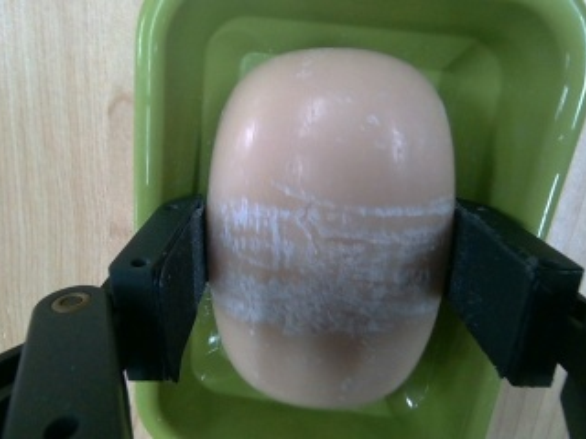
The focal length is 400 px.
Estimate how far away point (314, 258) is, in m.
0.07
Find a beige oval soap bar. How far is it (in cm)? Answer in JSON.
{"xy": [332, 194], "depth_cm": 7.1}
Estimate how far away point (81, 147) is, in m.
0.12
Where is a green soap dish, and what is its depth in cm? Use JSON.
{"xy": [504, 52], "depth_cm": 9.0}
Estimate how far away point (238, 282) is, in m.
0.08
